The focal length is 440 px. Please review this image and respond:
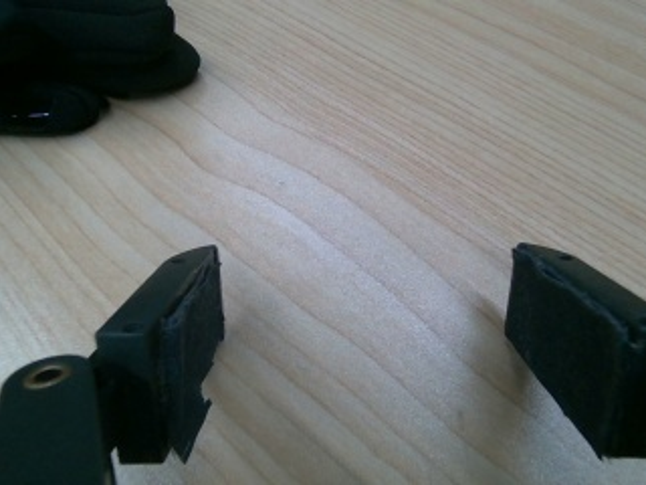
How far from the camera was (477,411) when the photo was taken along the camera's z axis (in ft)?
0.317

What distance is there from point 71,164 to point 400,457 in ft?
0.397

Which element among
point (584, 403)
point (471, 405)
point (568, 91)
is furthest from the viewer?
point (568, 91)

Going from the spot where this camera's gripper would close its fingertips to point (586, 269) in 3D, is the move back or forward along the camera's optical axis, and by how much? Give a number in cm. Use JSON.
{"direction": "back", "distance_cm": 3.4}

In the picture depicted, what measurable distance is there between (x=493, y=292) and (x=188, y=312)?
0.076 metres

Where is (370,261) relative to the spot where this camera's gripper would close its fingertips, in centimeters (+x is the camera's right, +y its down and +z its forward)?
(0.2, -0.3, 0.3)

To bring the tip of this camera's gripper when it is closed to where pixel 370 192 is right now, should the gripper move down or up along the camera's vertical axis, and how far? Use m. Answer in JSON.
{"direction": "up", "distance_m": 0.023}

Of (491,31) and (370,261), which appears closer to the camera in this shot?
(370,261)

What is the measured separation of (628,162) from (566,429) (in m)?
0.086

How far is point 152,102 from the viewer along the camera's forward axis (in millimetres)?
144

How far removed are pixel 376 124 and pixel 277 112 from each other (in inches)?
1.27

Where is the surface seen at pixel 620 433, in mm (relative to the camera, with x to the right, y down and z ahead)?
(44, 28, 64)

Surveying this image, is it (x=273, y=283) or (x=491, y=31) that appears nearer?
(x=273, y=283)

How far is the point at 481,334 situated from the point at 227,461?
6.5 centimetres

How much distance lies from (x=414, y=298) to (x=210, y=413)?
55 millimetres

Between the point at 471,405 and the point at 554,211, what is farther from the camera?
the point at 554,211

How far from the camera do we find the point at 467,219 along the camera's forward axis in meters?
0.122

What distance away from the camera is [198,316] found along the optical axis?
0.255 ft

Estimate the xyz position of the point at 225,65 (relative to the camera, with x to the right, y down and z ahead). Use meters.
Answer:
(-0.034, -0.062, 0.153)

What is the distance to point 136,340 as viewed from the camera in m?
0.061

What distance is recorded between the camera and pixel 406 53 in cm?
15.7

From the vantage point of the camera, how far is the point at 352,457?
3.63 inches

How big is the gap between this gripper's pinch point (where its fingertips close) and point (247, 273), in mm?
30

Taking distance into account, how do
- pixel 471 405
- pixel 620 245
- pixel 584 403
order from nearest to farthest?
1. pixel 584 403
2. pixel 471 405
3. pixel 620 245

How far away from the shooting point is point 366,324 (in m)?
0.107

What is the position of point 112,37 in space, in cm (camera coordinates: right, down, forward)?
(-6.4, -6.2, 13.2)

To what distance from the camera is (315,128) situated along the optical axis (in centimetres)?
13.9
